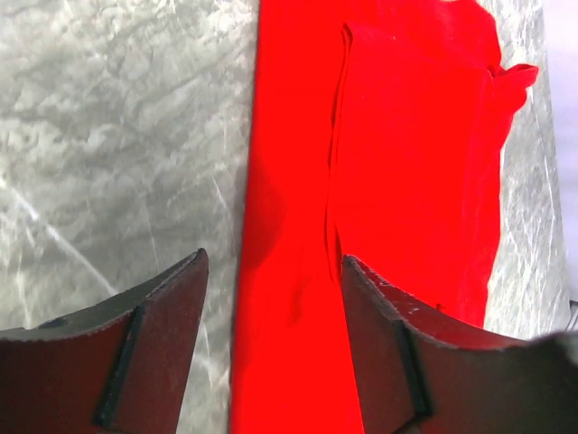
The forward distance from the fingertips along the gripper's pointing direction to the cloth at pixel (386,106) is 12.3cm.
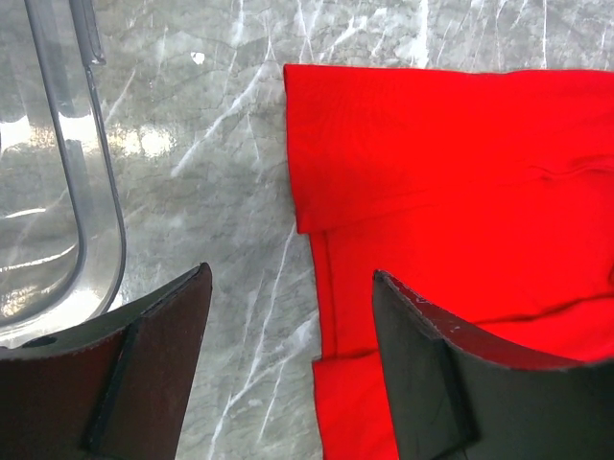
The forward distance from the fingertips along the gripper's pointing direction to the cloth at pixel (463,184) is 12.0cm.
